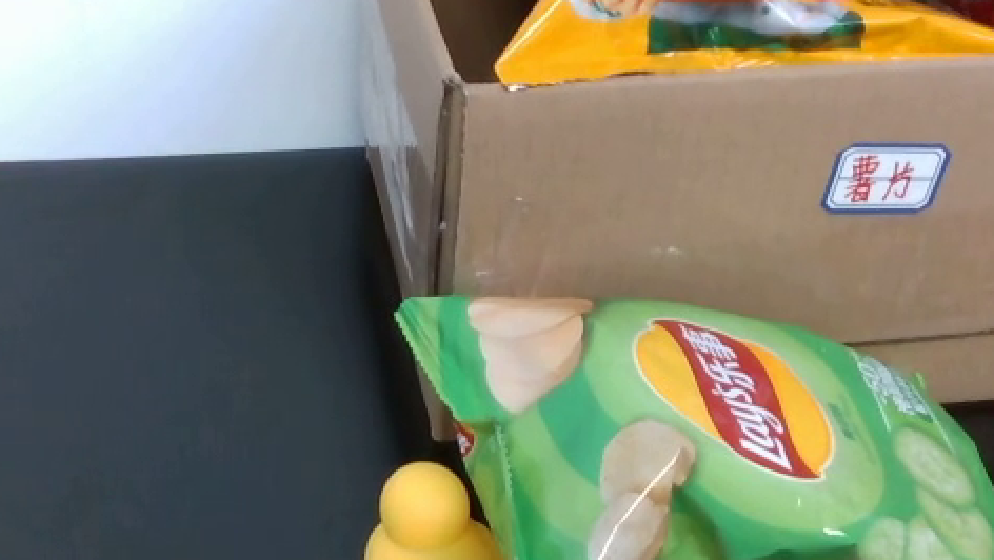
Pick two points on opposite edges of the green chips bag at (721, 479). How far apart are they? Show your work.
True size ~ 16.9 cm
Endpoints: (469, 470), (993, 489)
Apparent size = sqrt((993 - 469)**2 + (489 - 470)**2) = 524 px
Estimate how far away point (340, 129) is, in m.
0.650
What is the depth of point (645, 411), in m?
0.365
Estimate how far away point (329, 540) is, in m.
0.444
